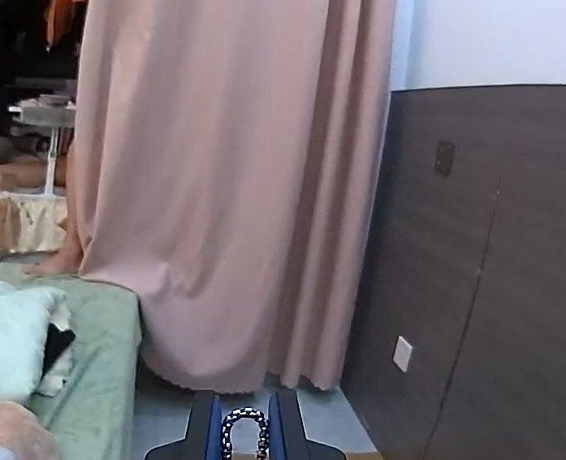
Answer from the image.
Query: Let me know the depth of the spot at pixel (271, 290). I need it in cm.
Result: ~164.1 cm.
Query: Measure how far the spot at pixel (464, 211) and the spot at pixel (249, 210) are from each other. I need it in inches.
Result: ~26.7 in.
